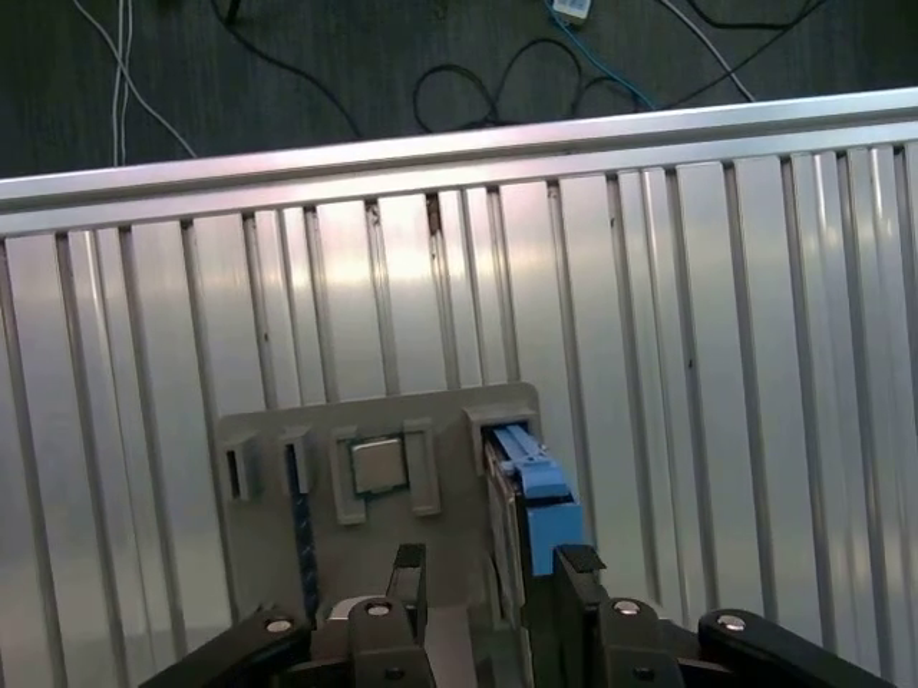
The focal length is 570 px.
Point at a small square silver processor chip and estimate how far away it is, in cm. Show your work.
Location: (376, 462)
Opposite edges: (375, 439), (382, 492)
Size in pixels = √((382 − 375)² + (492 − 439)²) = 53 px
True size ≈ 3.3 cm
Depth = focal length × true size / size in pixels = 570 × 3.3 / 53 = 35.5 cm
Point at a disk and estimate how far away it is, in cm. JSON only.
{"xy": [534, 495], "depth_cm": 21.3}
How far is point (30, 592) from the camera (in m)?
0.368
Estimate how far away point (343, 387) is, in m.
0.372
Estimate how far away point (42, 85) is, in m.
1.170
